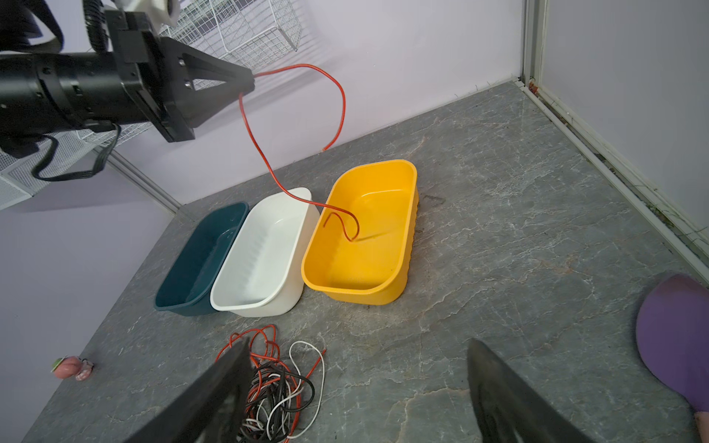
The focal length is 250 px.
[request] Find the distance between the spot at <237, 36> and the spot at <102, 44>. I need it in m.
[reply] Roughly 0.441 m in a straight line.
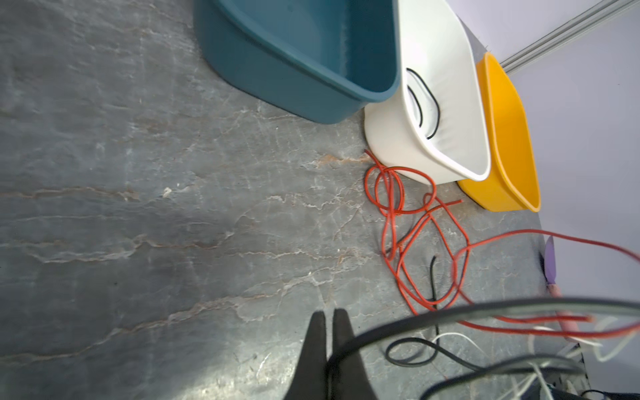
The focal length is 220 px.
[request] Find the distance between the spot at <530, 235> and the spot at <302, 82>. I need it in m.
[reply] Roughly 0.615 m in a straight line.
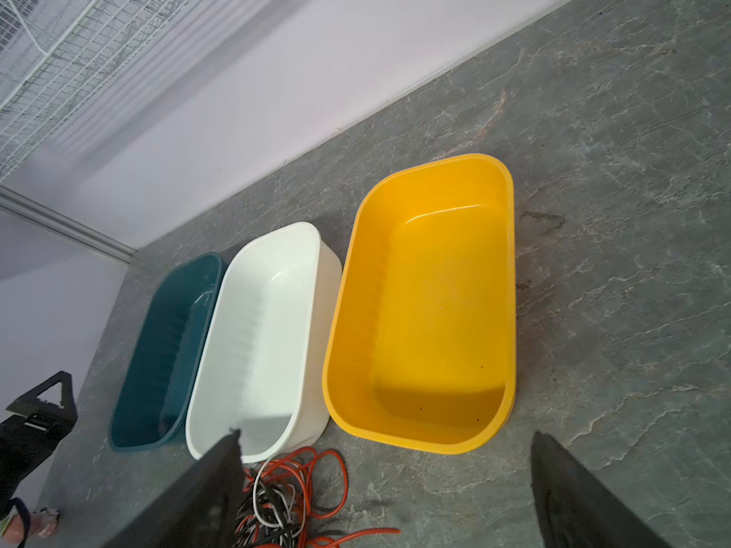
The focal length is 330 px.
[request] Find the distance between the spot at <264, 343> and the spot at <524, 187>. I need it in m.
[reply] Roughly 0.366 m in a straight line.
